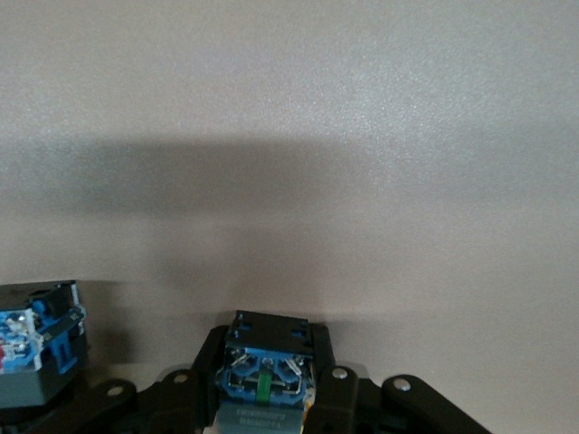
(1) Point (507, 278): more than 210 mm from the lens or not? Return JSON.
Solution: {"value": false}
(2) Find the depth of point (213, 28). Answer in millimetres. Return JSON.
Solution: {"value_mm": 128}
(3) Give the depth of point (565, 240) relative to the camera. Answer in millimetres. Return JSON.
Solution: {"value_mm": 146}
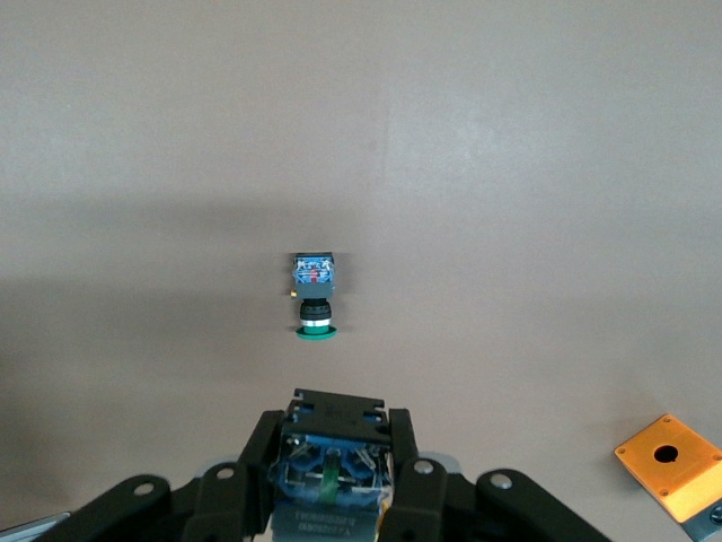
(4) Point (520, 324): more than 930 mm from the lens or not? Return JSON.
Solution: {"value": false}
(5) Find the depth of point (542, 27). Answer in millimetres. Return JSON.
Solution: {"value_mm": 377}
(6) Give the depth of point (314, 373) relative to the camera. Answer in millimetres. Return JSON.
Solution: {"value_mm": 438}
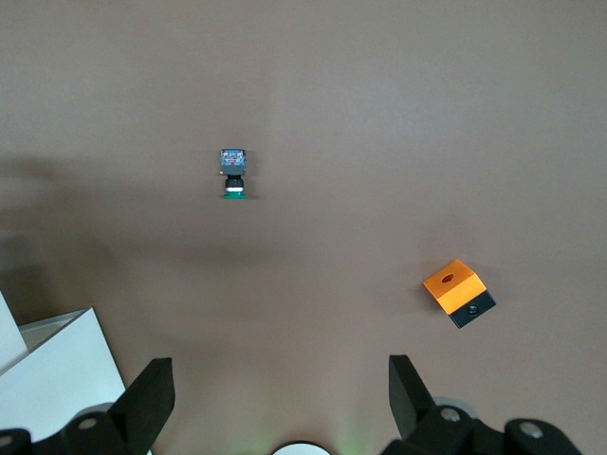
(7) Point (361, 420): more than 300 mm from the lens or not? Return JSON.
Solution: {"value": true}
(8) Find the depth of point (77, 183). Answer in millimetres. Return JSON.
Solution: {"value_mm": 606}
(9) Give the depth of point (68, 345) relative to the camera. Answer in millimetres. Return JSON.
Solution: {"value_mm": 565}
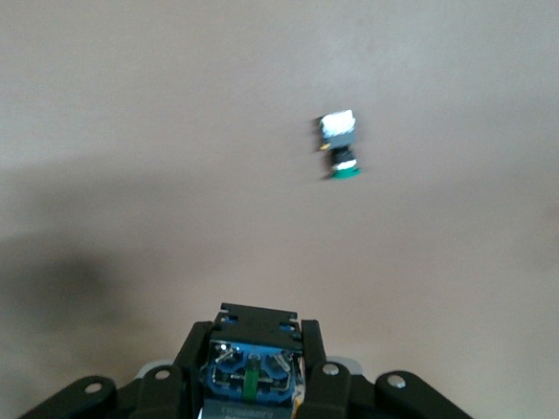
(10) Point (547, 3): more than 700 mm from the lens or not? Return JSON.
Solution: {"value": false}
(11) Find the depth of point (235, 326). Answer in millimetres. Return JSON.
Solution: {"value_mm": 141}
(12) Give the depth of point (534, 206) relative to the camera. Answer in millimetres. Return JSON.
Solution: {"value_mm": 510}
